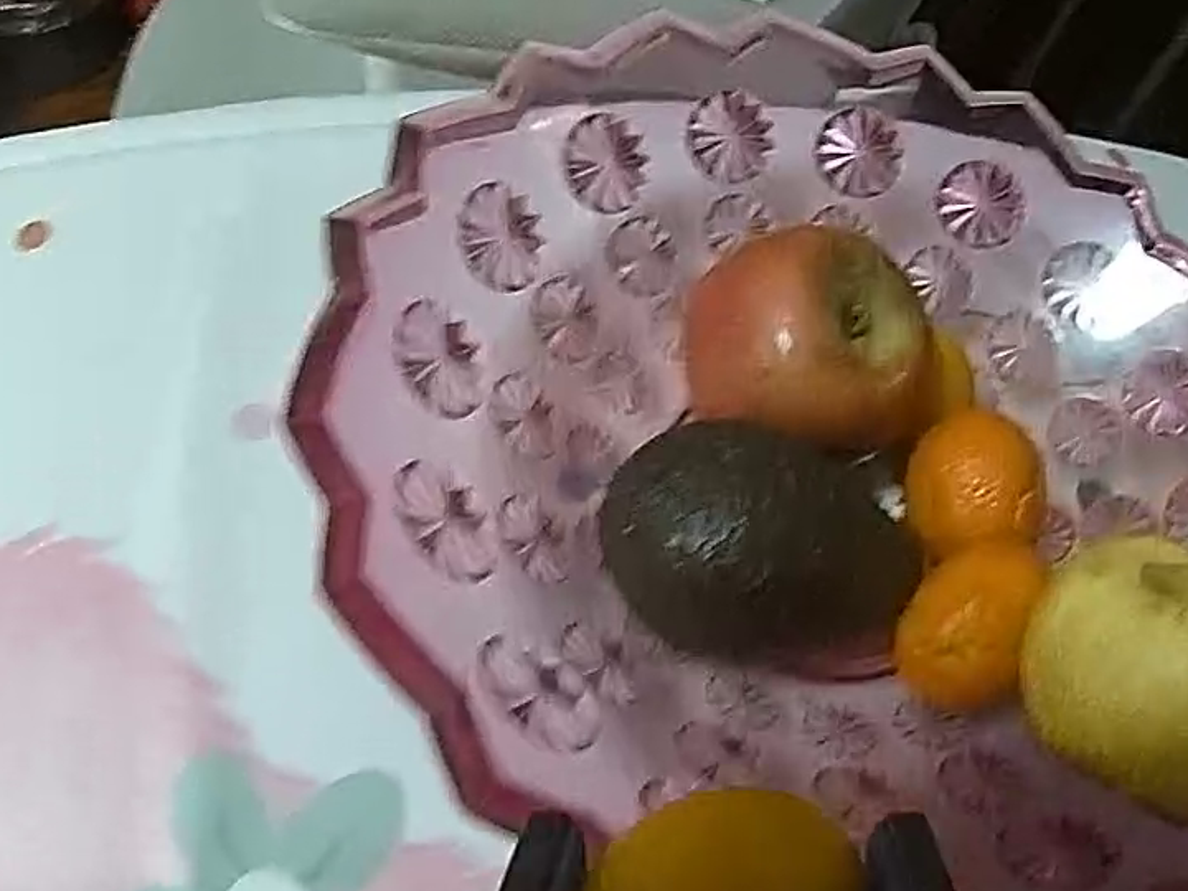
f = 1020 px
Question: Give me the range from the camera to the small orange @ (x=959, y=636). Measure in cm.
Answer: roughly 23.4 cm

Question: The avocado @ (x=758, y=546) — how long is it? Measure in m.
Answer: roughly 0.075 m

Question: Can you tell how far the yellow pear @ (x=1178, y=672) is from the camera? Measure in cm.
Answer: roughly 18.2 cm

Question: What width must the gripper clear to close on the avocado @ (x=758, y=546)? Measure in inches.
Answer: roughly 2.0 in

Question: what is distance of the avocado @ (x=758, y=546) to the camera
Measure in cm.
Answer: roughly 21.6 cm

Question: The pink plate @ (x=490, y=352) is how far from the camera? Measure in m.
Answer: roughly 0.242 m

